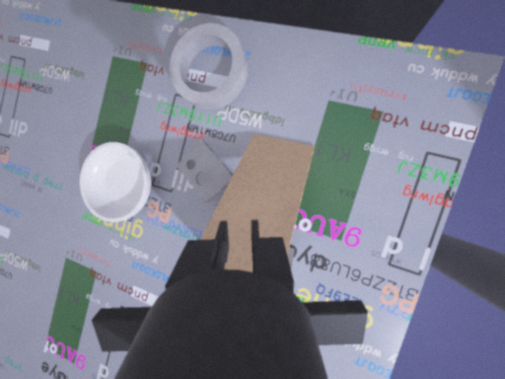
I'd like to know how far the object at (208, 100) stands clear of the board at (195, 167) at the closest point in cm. 4.5 cm
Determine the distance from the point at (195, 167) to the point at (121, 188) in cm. 13.0 cm
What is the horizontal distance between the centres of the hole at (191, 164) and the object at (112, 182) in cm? 11.6 cm
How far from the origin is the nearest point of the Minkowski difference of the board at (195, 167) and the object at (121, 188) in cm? 3.9 cm
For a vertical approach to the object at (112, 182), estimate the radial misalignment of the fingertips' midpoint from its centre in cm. 23.5 cm
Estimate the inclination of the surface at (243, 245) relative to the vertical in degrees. 51 degrees
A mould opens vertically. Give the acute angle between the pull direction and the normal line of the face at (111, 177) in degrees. 0 degrees
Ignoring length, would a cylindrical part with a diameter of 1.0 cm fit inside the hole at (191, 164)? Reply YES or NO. YES
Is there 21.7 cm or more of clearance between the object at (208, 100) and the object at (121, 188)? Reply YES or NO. NO
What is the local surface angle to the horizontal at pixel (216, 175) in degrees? 0 degrees
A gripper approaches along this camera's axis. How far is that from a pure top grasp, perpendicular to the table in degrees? 13 degrees
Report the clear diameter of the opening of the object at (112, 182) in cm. 10.6 cm
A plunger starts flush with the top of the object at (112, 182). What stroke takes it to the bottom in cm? 2.4 cm
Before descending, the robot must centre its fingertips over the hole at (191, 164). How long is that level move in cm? 13.4 cm
